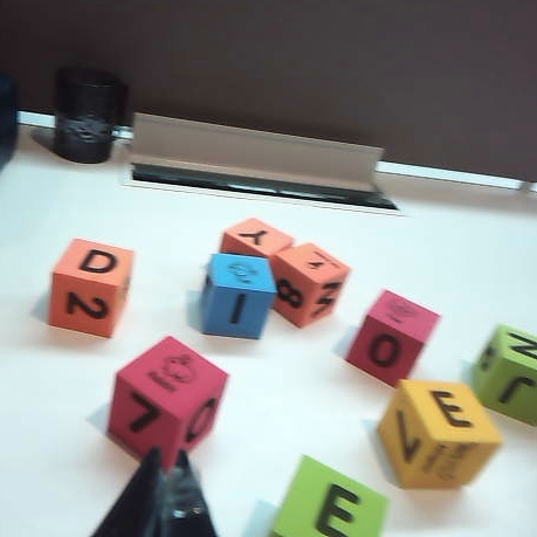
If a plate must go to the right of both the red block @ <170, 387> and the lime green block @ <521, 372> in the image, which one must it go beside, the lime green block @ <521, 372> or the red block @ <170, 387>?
The lime green block
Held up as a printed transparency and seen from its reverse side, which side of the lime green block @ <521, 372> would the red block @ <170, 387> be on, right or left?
Right
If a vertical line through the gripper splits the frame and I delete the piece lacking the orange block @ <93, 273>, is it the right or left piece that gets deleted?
Right
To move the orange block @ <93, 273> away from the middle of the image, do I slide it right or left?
Left
